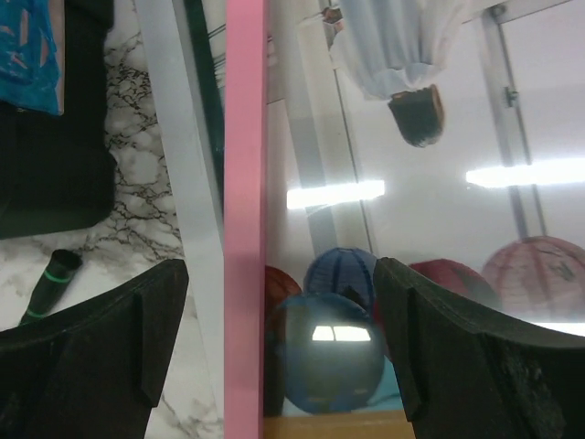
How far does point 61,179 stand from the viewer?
186 mm

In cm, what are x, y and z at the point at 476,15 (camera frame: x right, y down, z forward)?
(8.5, -9.7, 16.6)

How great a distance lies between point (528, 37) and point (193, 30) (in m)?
0.177

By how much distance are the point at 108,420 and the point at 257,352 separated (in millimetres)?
100

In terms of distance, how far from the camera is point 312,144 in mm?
194

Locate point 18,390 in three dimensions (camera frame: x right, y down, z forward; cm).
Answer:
(-4.7, 2.9, 6.0)

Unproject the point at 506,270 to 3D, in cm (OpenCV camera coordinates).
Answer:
(9.9, 2.3, 16.6)

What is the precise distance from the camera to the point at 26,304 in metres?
0.261

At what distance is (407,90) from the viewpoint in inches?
6.98

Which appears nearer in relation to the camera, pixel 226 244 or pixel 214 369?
pixel 226 244

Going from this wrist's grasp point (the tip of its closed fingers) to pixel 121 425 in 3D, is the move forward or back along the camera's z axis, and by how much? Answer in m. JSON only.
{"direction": "back", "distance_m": 0.055}

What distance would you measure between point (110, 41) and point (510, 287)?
273 mm

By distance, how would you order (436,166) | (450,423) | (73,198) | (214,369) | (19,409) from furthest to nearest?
(214,369)
(73,198)
(436,166)
(450,423)
(19,409)

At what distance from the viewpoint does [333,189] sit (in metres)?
0.192

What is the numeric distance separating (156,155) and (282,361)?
146 millimetres

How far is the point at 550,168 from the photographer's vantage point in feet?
0.521

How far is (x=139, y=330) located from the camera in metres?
0.105

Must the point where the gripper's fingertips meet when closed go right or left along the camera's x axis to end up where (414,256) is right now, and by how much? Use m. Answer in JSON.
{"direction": "right", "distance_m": 0.066}

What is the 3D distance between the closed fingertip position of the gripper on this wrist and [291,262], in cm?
5.1

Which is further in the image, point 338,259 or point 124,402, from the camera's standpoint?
point 338,259

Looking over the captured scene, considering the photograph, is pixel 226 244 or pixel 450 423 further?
pixel 226 244

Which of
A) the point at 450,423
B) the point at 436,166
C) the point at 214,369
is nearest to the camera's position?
the point at 450,423

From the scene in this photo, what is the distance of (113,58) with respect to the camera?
23.0cm

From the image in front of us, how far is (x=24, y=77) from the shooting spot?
14.3 cm

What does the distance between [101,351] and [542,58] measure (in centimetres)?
20.2

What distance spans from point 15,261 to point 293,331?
219 mm

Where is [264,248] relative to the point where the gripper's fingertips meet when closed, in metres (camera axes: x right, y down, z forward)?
(-0.010, -0.006, 0.039)
